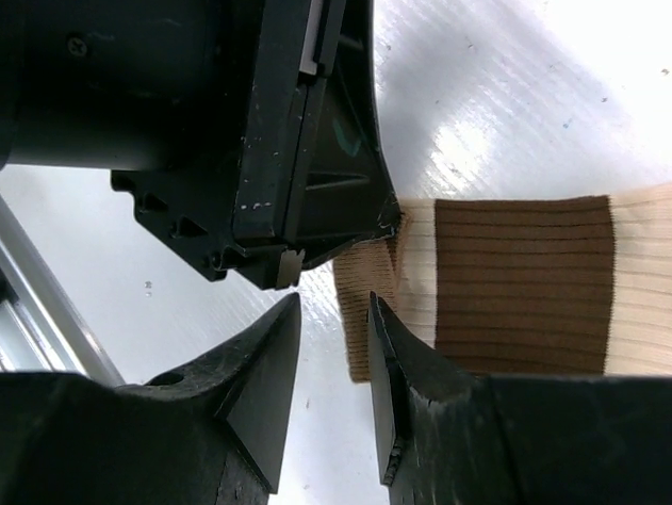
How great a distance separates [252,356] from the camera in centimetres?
8.8

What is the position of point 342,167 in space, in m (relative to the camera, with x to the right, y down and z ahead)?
(0.002, -0.028, 0.137)

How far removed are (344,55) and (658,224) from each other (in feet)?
0.451

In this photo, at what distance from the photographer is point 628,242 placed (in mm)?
161

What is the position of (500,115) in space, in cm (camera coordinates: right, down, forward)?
(7.0, -5.8, 17.5)

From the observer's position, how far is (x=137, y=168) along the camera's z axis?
91 mm

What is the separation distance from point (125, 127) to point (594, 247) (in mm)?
168

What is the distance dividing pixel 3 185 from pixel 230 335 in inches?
6.77

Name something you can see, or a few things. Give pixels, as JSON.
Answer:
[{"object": "cuff", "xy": [364, 306]}]

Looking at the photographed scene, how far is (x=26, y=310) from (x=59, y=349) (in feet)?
0.107

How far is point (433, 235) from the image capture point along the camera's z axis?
182 millimetres

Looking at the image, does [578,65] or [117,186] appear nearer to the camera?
[117,186]

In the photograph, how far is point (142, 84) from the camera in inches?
2.85

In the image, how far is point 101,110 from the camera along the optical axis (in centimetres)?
7.1

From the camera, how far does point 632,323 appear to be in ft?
0.526

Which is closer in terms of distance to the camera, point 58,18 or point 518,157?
point 58,18

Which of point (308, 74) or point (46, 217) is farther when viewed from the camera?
point (46, 217)

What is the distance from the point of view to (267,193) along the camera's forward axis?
8.7cm
